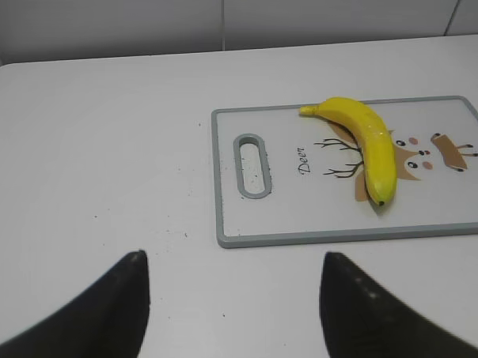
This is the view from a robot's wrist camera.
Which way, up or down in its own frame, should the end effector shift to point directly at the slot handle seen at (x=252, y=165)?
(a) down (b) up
a

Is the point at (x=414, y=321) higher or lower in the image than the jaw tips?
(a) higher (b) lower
b

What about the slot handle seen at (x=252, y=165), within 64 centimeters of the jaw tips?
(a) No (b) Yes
b

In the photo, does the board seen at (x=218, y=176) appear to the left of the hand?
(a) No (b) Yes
b

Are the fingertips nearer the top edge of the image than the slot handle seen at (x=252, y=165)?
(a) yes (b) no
b

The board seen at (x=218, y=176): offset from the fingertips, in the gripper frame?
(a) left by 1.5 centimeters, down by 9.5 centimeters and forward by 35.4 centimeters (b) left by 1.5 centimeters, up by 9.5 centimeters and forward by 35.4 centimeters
a

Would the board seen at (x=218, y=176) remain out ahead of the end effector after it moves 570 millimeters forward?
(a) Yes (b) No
b

